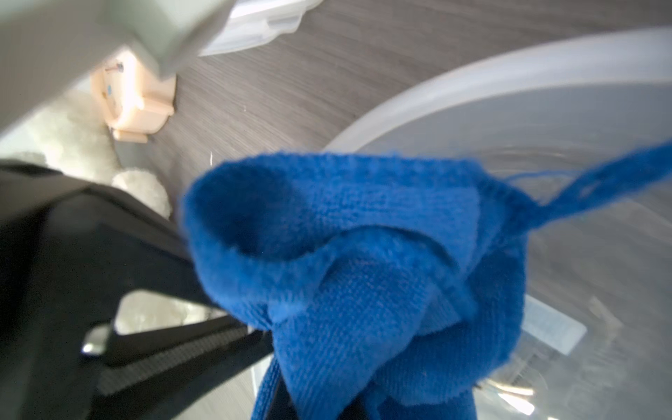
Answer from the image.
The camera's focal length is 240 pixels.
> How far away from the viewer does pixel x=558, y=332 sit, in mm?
I'd say 111 mm.
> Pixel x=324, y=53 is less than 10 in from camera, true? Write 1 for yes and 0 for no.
1
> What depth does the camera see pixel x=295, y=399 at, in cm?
About 5.0 cm.
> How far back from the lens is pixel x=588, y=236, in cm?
10.2 cm.
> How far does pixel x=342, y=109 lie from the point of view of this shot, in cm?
The camera is 15.9 cm from pixel x=342, y=109.
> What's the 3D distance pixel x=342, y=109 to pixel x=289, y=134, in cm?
Best guess: 4.8 cm.
